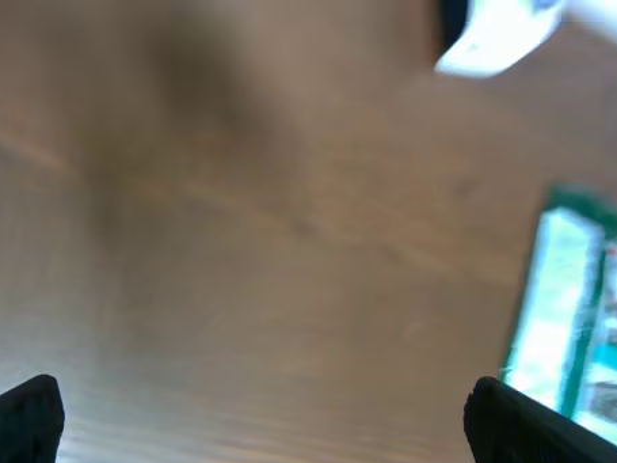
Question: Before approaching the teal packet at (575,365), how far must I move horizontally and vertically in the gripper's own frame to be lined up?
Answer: You'd move 295mm right and 210mm down.

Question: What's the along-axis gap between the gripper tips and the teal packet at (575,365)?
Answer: Roughly 248mm ahead of the tips.

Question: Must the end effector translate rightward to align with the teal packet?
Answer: yes

